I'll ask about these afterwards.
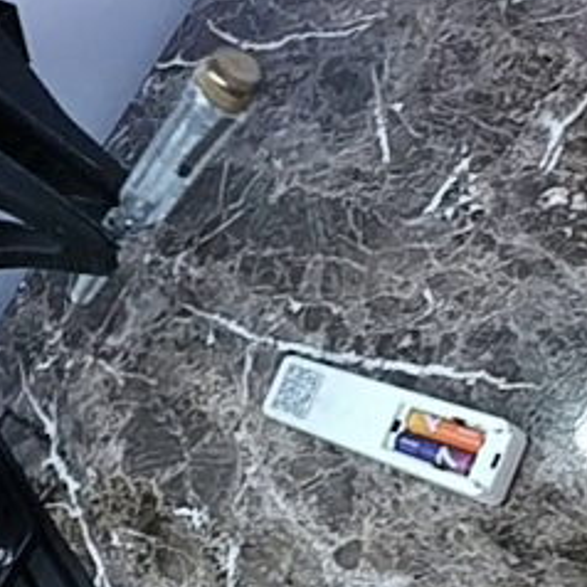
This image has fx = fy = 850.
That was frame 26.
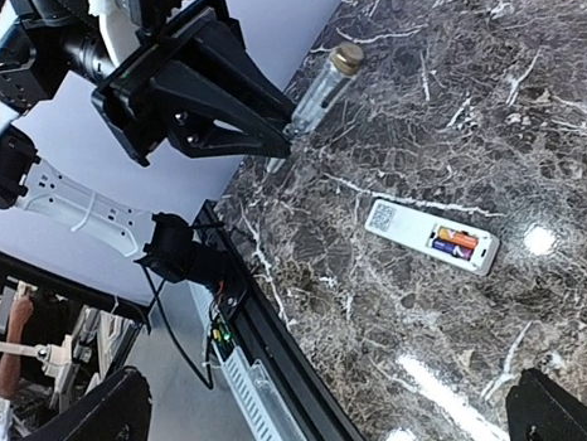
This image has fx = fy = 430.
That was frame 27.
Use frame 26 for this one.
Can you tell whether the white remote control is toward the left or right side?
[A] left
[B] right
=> [B]
